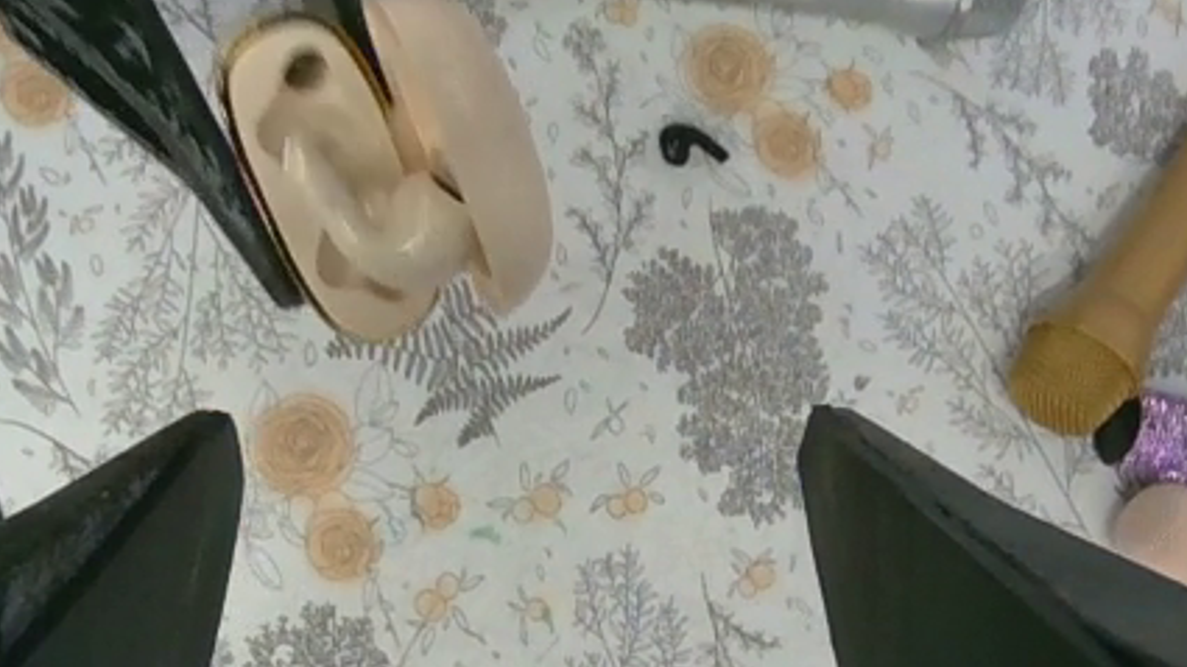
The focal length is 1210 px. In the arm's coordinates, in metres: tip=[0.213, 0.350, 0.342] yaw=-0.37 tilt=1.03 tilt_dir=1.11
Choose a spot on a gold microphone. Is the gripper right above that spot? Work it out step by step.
Gold microphone: at (1076, 369)
Where the gripper would land: (399, 456)
Gap right in the picture ≈ 0.269 m
Gap up in the picture ≈ 0.035 m
Picture right, in the arm's axes = (cos(yaw), sin(yaw)) = (cos(-0.37), sin(-0.37)) = (0.932, -0.362)
Picture up, in the arm's axes = (-sin(yaw), cos(yaw)) = (0.362, 0.932)
Move = gap right × picture right + gap up × picture up = 0.269 × (0.932, -0.362) + 0.035 × (0.362, 0.932) = (0.263, -0.065) m
Target = tip + move = (0.213, 0.350) + (0.263, -0.065) = (0.476, 0.285) m
Distance to move = √(0.263² + (-0.065)²) = 0.271 m
Lined up (within 0.02 m)? 0.271 ≥ 0.02, so no
